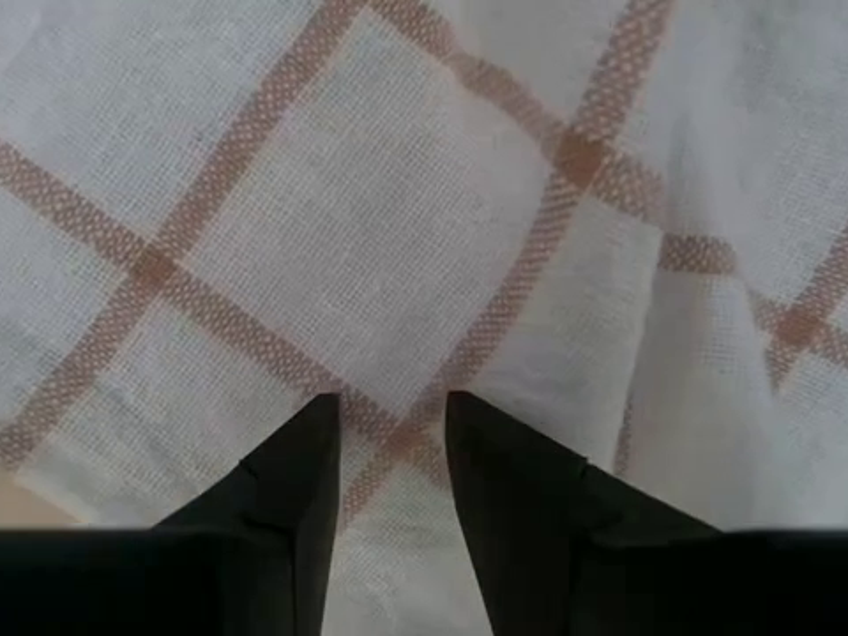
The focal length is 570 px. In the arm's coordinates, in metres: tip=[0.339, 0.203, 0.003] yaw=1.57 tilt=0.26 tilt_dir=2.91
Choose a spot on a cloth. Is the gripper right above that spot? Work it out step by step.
Cloth: pixel (394, 433)
Going straight down, the gripper lands at: (399, 421)
Error right in the picture ≈ -0.001 m
Error up in the picture ≈ -0.003 m
Picture right, in the arm's axes = (cos(yaw), sin(yaw)) = (cos(1.57), sin(1.57)) = (0.001, 1.000)
Picture up, in the arm's axes = (-sin(yaw), cos(yaw)) = (-1.000, 0.001)
Move = error right × picture right + error up × picture up = -0.001 × (0.001, 1.000) + (-0.003) × (-1.000, 0.001) = (0.003, -0.001) m
Goal = tip + move = (0.339, 0.203) + (0.003, -0.001) = (0.342, 0.202) m
Distance to move = √(0.003² + (-0.001)²) = 0.003 m
Lined up (within 0.02 m)? 0.003 < 0.02, so yes
